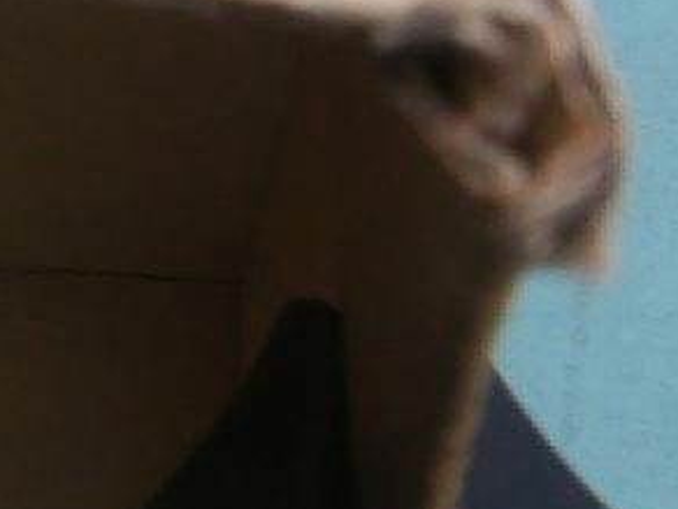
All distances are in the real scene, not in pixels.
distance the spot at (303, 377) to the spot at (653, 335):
208 mm
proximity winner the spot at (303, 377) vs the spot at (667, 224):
The spot at (303, 377)
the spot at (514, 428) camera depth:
95 mm
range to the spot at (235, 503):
84 mm
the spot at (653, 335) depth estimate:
293 mm
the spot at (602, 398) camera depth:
286 mm
